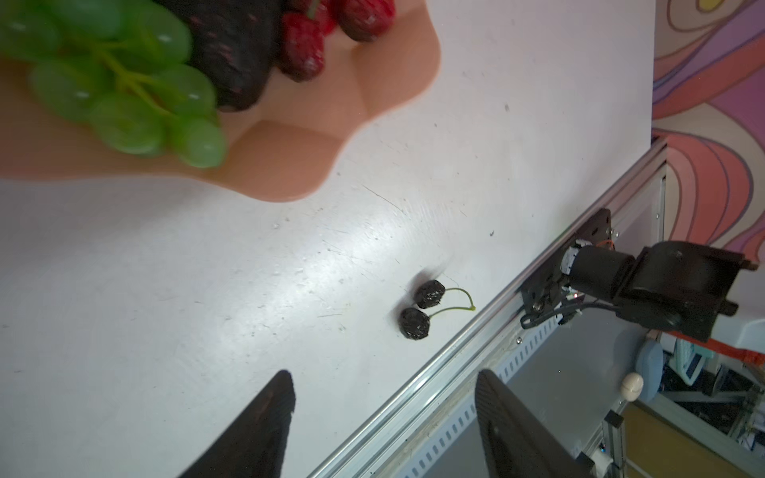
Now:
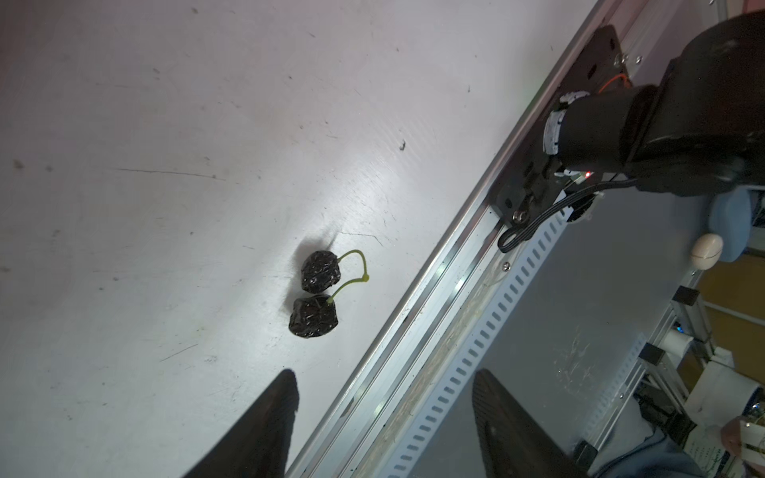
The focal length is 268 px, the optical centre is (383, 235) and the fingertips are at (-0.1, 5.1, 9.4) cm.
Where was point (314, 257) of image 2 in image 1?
[434, 283]
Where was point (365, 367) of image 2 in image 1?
[415, 381]
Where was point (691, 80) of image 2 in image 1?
[659, 263]
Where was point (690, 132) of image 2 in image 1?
[657, 291]
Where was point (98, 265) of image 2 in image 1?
[326, 237]
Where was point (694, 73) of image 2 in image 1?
[660, 260]
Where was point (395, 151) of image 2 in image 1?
[487, 235]
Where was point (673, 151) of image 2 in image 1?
[645, 297]
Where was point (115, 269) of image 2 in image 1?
[332, 244]
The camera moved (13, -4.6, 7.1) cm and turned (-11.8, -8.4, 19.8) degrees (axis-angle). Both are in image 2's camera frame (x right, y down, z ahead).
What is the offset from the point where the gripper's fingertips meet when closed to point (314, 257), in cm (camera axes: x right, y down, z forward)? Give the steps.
Same point in image 1: (434, 283)
Lens distortion: small
Without the rotation = (434, 283) rotated by (11.8, 8.4, -19.8) degrees = (479, 201)
Shift in x = 479 − 314 = 165 px
Pixels from centre = 479 − 383 = 96 px
Depth = (focal length × move right − pixels from centre × move ahead) ÷ shift = (268 × 13 − 96 × 7.1) ÷ 165 = (3484 − 681.6) ÷ 165 = 2802.4 ÷ 165 = 17.0 cm
Right of the camera = (x − centre x) × depth ÷ focal length = (314 − 383) × 17.0 ÷ 268 = -4.4 cm
Down from the camera = (y − centre y) × depth ÷ focal length = (257 − 235) × 17.0 ÷ 268 = 1.4 cm
Offset = (right, down, depth) − fingertips = (-4.4, 1.4, 17.0) − (-0.1, 5.1, 9.4) = (-4.3, -3.7, 7.6) cm
Between the fingers? no
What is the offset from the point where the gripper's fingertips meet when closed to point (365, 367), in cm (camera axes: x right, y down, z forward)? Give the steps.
Same point in image 1: (415, 381)
Lens distortion: small
Without the rotation = (415, 381) rotated by (11.8, 8.4, -19.8) degrees = (488, 296)
Shift in x = 488 − 365 = 123 px
Pixels from centre = 488 − 383 = 105 px
Depth = (focal length × move right − pixels from centre × move ahead) ÷ shift = (268 × 13 − 105 × 7.1) ÷ 123 = (3484 − 745.5) ÷ 123 = 2738.5 ÷ 123 = 22.3 cm
Right of the camera ≈ -1.5 cm
Down from the camera ≈ 10.3 cm
Offset = (right, down, depth) − fingertips = (-1.5, 10.3, 22.3) − (-0.1, 5.1, 9.4) = (-1.4, 5.2, 12.9) cm
Between the fingers? no
